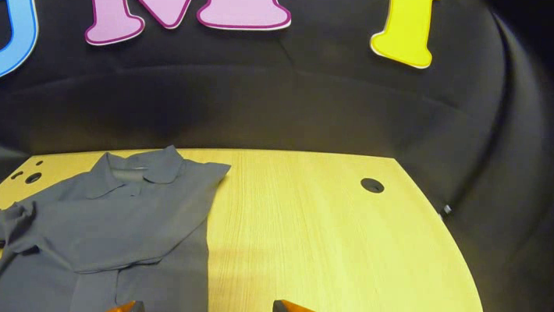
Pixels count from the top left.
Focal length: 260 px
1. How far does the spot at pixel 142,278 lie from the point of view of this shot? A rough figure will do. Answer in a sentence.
The spot at pixel 142,278 sits about 25 cm away.
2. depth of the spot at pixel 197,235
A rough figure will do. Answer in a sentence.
It's roughly 33 cm from the lens.
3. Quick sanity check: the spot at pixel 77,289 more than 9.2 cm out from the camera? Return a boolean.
True
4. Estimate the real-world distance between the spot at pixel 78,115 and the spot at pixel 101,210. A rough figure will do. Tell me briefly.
Roughly 30 cm.
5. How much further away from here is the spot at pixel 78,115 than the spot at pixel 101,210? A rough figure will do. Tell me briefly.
11 cm behind.
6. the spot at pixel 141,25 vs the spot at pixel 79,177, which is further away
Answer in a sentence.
The spot at pixel 79,177 sits farther back.
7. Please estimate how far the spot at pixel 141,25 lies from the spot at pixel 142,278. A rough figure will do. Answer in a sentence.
I'd say 45 cm.
